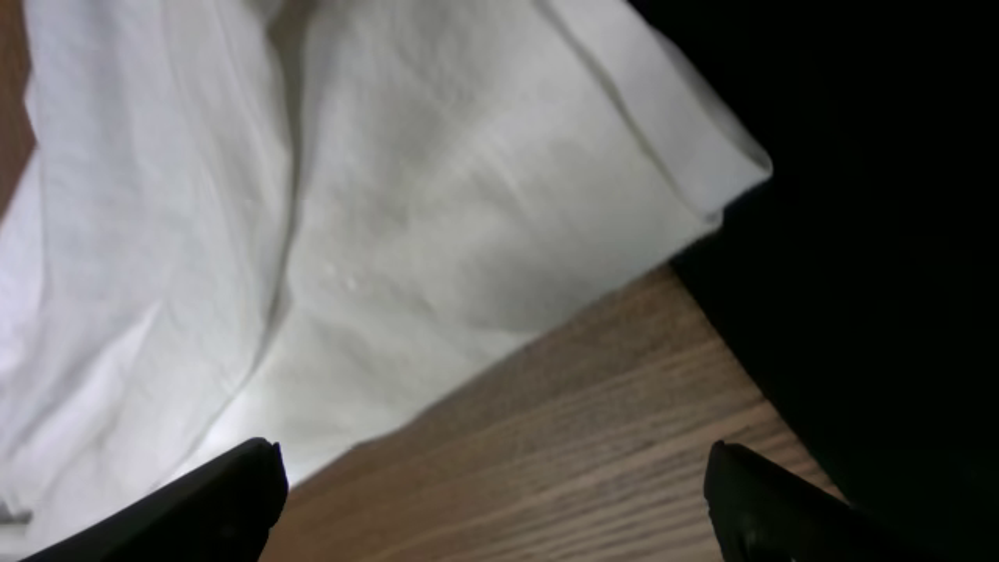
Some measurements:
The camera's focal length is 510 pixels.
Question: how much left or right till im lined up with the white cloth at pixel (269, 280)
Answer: left 7.7 centimeters

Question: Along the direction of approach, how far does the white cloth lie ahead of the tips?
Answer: roughly 8.3 centimeters

